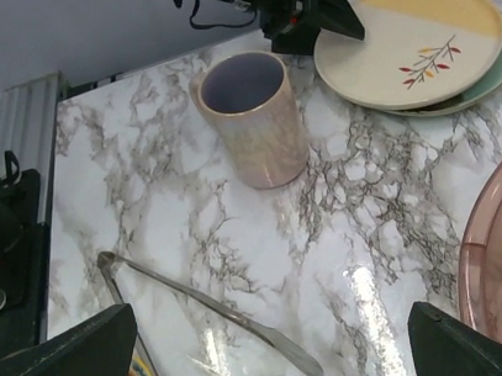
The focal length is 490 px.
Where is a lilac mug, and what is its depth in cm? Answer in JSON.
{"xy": [243, 95], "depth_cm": 49.2}
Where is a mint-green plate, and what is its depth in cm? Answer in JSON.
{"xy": [501, 70], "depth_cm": 51.2}
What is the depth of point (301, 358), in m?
0.427
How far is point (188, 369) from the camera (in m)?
0.448
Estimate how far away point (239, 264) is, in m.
0.492
